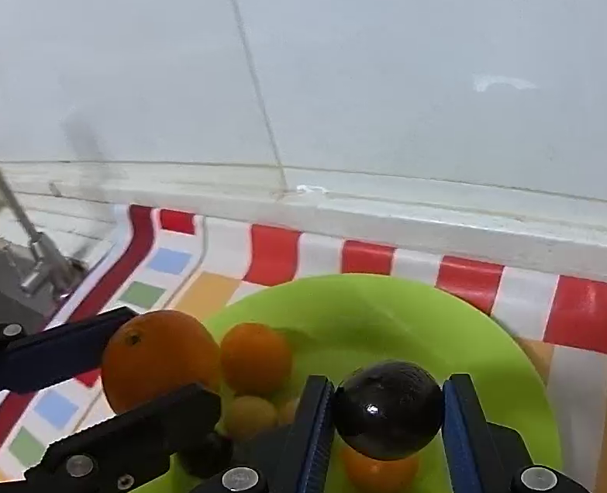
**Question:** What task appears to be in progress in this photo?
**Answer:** Two grippers appear to be picking up or placing round, fruit-like items at a green plate.

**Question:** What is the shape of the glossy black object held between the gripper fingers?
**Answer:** The glossy black object is round, like a ball.

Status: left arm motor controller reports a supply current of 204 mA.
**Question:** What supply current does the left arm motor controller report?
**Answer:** The left arm motor controller reports a supply current of 204 mA.

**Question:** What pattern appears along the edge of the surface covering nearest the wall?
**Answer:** Red and white stripes

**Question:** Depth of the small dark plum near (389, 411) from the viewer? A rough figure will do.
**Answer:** Roughly 106 millimeters from the viewpoint.

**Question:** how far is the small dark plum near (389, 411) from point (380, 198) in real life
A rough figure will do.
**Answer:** ~199 millimeters

